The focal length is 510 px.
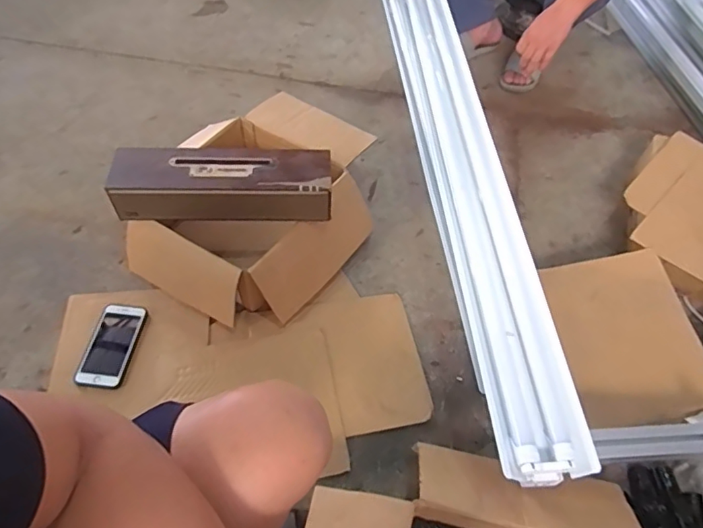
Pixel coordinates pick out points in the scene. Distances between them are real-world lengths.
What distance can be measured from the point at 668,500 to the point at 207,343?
0.786 meters

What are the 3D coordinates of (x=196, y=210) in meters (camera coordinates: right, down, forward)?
(-0.276, -0.095, 0.906)

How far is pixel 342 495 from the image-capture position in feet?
2.234

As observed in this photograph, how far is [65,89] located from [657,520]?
1564mm

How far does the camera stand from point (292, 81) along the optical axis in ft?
4.554

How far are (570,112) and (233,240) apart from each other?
967mm

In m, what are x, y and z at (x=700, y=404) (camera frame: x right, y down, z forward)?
(0.555, 0.223, 0.811)

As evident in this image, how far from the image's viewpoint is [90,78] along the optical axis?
4.441 feet

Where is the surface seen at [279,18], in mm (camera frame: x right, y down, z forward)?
(-219, -750, 1558)

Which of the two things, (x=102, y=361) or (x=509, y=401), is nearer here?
(x=509, y=401)

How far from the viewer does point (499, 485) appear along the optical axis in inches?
28.16

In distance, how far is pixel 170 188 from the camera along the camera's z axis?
2.815 feet

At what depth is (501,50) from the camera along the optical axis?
5.125 feet

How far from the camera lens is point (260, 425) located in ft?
1.294

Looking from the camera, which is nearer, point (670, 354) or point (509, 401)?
point (509, 401)

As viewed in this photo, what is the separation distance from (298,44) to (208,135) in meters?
0.558

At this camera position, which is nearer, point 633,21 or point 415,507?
point 415,507

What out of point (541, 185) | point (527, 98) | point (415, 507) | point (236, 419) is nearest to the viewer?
point (236, 419)

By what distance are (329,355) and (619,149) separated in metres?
0.933

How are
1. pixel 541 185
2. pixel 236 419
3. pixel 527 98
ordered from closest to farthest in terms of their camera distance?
1. pixel 236 419
2. pixel 541 185
3. pixel 527 98

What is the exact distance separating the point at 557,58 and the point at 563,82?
11.5cm

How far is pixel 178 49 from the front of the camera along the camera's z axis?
1450 millimetres

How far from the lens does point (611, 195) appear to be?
3.960 feet
